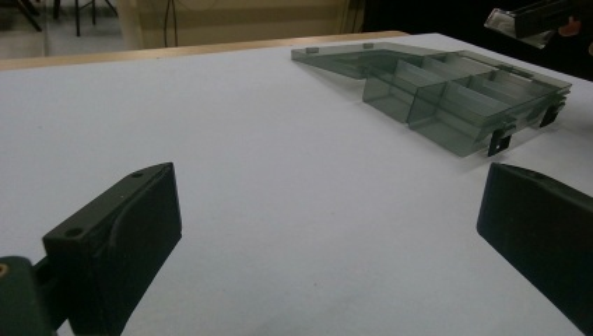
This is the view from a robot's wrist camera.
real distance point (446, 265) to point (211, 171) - 160 mm
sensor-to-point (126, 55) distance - 416 mm
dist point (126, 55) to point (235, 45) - 171 mm
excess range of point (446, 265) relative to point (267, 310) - 31 mm
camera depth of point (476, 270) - 170 mm
